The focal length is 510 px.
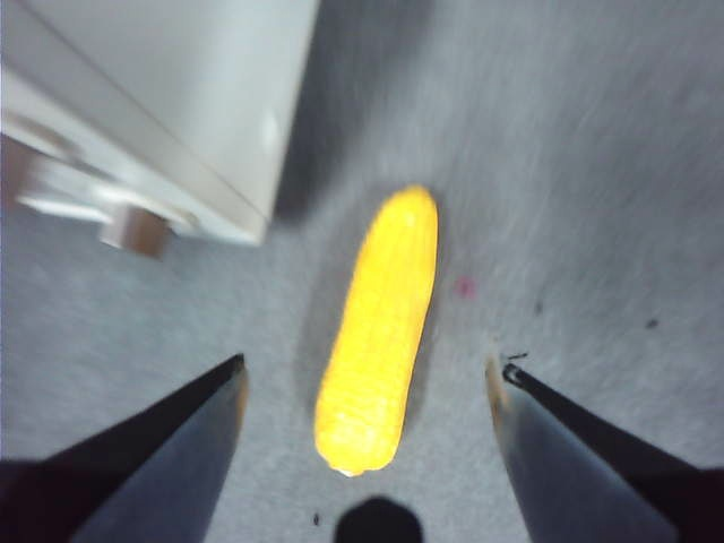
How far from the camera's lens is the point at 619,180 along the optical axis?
259 millimetres

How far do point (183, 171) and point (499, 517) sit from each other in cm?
20.6

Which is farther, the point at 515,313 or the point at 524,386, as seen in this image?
the point at 515,313

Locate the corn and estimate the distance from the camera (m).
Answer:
(378,321), 0.226 m

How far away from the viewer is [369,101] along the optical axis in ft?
0.918

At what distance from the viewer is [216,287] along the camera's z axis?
27.1 centimetres

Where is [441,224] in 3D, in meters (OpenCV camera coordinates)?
(0.037, -0.024, 0.266)

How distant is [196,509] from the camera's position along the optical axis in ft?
0.327

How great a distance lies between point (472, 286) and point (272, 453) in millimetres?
130

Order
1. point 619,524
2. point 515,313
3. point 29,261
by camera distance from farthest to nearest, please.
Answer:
point 29,261 → point 515,313 → point 619,524

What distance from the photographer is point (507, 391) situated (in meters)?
0.116

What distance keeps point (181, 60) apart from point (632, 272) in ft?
0.721

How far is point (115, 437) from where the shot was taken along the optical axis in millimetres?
87

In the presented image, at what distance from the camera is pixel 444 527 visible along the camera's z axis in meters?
0.242

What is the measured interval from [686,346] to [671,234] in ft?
0.180

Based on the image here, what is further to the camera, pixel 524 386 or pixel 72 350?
pixel 72 350

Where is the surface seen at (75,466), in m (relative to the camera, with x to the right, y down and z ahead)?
(-0.040, 0.027, 0.069)

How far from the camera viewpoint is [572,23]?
27.6 cm
